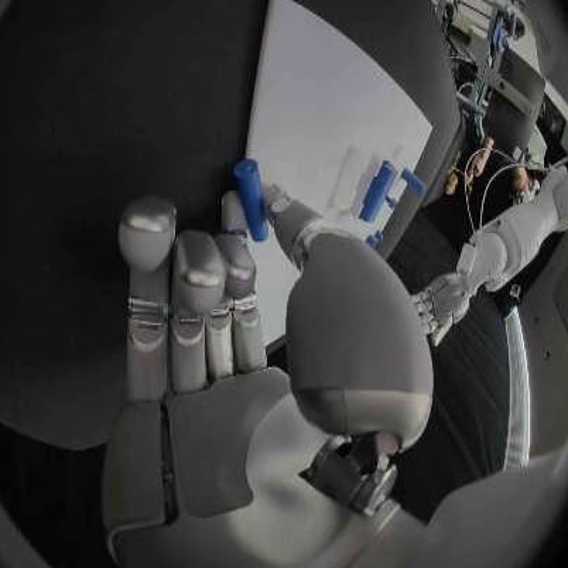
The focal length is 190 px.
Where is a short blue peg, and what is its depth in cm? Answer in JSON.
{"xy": [252, 198], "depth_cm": 12.0}
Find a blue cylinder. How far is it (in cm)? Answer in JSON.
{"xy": [379, 190], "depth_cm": 18.1}
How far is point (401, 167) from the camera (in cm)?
24.9
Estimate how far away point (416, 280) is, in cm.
131.6
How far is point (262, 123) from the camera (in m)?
0.102
